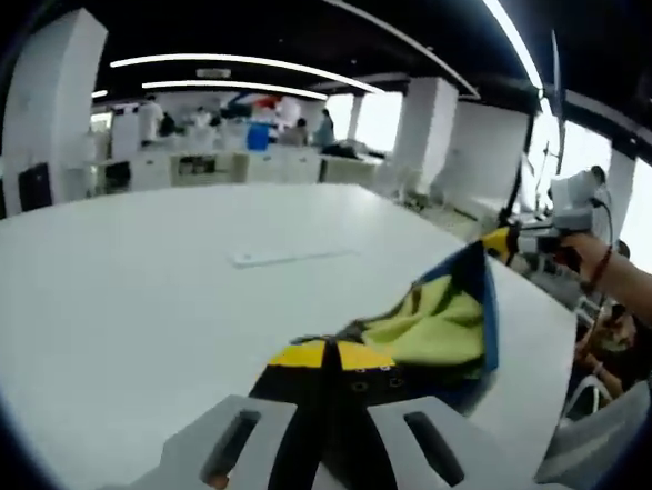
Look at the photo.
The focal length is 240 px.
whats closer to the camera the point at (x=329, y=57) or the point at (x=259, y=85)
Answer: the point at (x=329, y=57)
Which one is more distant from the lens: the point at (x=482, y=80) or the point at (x=479, y=105)?
Answer: the point at (x=479, y=105)
What's the camera depth reading for the point at (x=422, y=62)? Roughly is fine.
Answer: 3.0 m
Which is the far one, the point at (x=361, y=161) or the point at (x=343, y=286)?
Answer: the point at (x=361, y=161)
What's the distance between the point at (x=259, y=85) and the point at (x=422, y=62)? Roughly is fine.
Answer: 4.3 m
How far from the point at (x=361, y=161) is the point at (x=482, y=80)? Roughly is fine.
Answer: 3.0 m
